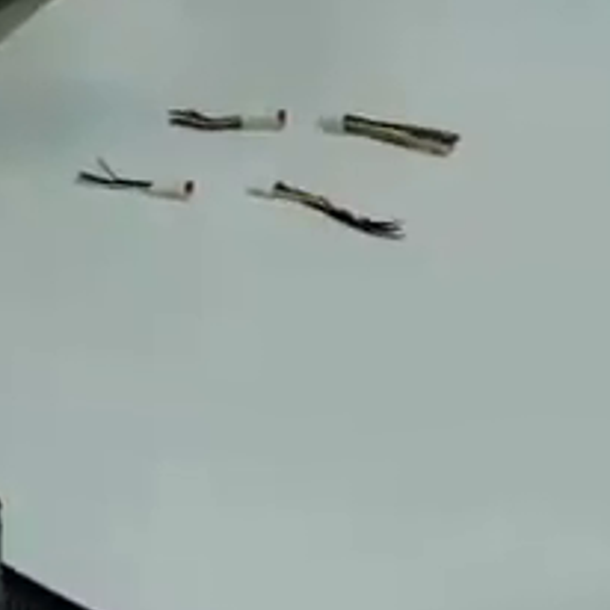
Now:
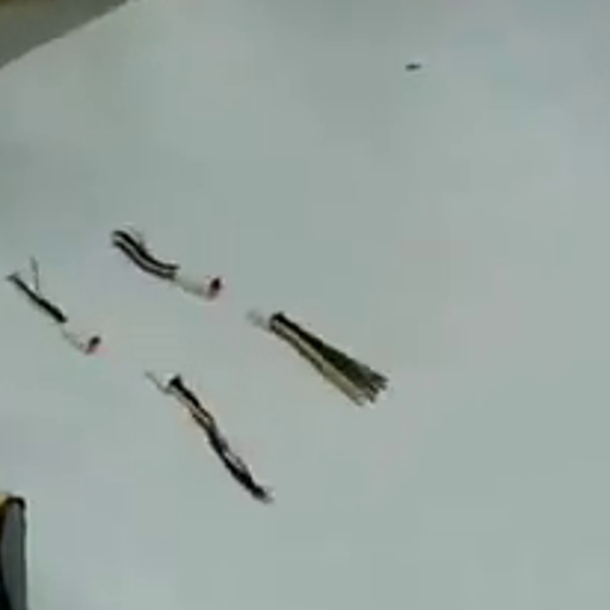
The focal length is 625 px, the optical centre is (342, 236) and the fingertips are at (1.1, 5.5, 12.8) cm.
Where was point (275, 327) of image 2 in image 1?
[348, 127]
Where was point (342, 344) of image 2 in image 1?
[411, 123]
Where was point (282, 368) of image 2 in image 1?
[369, 151]
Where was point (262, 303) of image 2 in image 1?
[327, 112]
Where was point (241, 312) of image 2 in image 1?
[312, 126]
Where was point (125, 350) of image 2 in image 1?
[220, 183]
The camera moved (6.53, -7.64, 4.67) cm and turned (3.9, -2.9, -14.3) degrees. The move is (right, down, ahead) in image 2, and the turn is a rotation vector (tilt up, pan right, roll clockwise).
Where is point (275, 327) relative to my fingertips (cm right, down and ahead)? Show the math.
Same point in image 1: (348, 127)
Lens distortion: small
Without the rotation = (348, 127) rotated by (-3.9, 2.9, 14.3) degrees = (400, 178)
Parallax in y = 178 − 327 = -149 px
Pixels from centre = 178 − 236 = -58 px
Depth = (focal length × move down − pixels from centre × move ahead) / parallax = (625 × (-7.64) − (-58) × 4.67) / (-149) = (-4775 − (-270.86)) / (-149) = -4504.14 / (-149) = 30.2 cm
Right of the camera = (x − centre x) × depth / focal length = (275 − 342) × 30.2 / 625 = -3.2 cm
Down from the camera = (y − centre y) × depth / focal length = (327 − 236) × 30.2 / 625 = 4.4 cm
Offset = (right, down, depth) − fingertips = (-3.2, 4.4, 30.2) − (1.1, 5.5, 12.8) = (-4.3, -1.1, 17.4) cm
Between the fingers? no
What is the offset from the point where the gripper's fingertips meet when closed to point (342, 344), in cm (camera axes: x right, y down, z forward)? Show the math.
Same point in image 1: (411, 123)
Lens distortion: small
Without the rotation = (411, 123) rotated by (-3.9, 2.9, 14.3) degrees = (463, 190)
Parallax in y = 190 − 344 = -154 px
Pixels from centre = 190 − 236 = -46 px
Depth = (focal length × move down − pixels from centre × move ahead) / parallax = (625 × (-7.64) − (-46) × 4.67) / (-154) = (-4775 − (-214.82)) / (-154) = -4560.18 / (-154) = 29.6 cm
Right of the camera = (x − centre x) × depth / focal length = (342 − 342) × 29.6 / 625 = 0.0 cm
Down from the camera = (y − centre y) × depth / focal length = (344 − 236) × 29.6 / 625 = 5.1 cm
Offset = (right, down, depth) − fingertips = (0.0, 5.1, 29.6) − (1.1, 5.5, 12.8) = (-1.1, -0.4, 16.8) cm
Between the fingers? no
